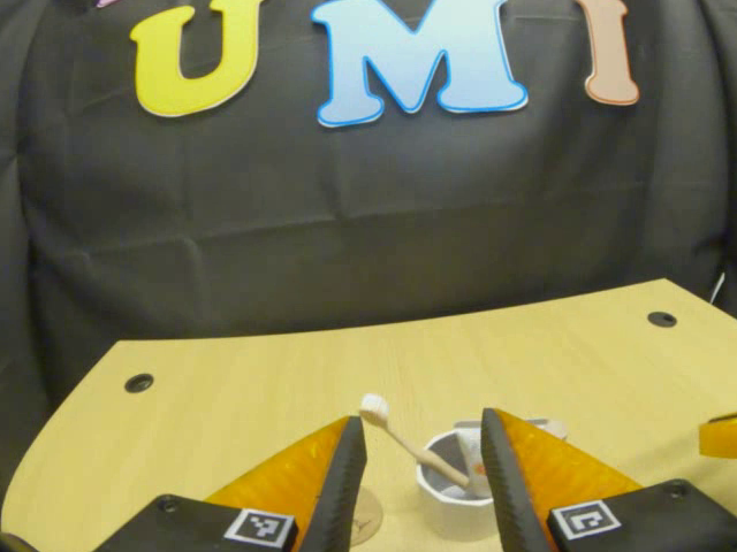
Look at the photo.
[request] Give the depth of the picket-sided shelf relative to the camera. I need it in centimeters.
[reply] No picket-sided shelf in view
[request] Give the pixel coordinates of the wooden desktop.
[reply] <230, 405>
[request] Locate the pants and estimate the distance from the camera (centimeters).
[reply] No pants visible
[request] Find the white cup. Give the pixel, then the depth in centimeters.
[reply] <453, 507>, 21.3 centimeters
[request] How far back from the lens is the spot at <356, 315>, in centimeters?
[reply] 72.7
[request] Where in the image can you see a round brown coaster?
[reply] <367, 519>
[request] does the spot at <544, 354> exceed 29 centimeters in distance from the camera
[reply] Yes
